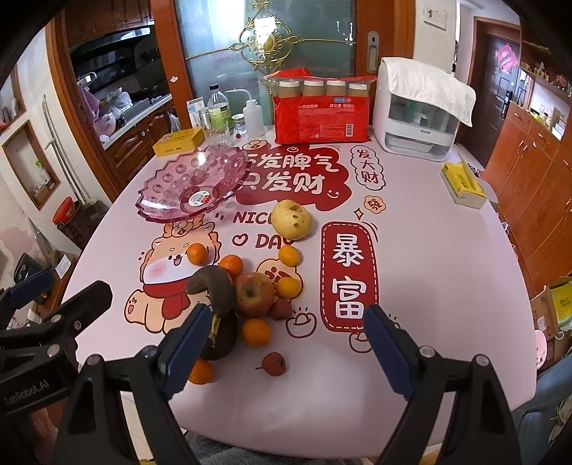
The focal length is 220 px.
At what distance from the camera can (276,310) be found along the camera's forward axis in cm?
29.4

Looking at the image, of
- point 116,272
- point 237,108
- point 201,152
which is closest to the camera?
point 116,272

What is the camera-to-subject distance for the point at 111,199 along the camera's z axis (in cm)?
110.8

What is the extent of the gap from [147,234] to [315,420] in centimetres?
49.1

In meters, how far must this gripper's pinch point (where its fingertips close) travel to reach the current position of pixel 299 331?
0.189

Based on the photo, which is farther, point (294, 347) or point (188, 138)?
point (188, 138)

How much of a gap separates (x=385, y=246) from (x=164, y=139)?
80.1 centimetres

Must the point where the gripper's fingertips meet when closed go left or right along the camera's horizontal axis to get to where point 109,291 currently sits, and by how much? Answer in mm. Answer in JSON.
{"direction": "left", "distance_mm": 109}

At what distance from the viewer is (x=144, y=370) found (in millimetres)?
61

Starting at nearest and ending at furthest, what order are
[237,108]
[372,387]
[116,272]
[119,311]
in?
[372,387] < [119,311] < [116,272] < [237,108]

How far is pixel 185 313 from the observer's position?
0.319 m

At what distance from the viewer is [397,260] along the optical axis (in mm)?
354

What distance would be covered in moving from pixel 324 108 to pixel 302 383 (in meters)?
0.629

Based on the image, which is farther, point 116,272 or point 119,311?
point 116,272

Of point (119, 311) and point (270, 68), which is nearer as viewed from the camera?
point (119, 311)

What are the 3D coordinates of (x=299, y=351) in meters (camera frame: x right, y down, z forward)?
(0.017, 0.146, 0.280)

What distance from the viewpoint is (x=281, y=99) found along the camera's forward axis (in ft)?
1.621

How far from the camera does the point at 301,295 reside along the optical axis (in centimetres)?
33.1

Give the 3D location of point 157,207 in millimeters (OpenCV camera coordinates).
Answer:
(-293, -87, 430)

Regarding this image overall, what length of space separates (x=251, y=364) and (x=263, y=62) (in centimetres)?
83.6

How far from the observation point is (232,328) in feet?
0.886

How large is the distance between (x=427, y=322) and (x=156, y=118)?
2110 mm

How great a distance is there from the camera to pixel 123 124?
3.515ft

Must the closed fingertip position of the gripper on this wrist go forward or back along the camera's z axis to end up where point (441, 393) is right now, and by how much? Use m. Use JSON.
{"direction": "back", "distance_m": 0.080}

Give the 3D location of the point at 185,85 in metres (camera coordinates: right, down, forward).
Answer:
(-0.384, -0.606, 0.592)

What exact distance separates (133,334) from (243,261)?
0.813 feet

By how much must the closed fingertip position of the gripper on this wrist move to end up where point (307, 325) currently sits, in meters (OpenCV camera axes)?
(0.029, 0.078, 0.173)
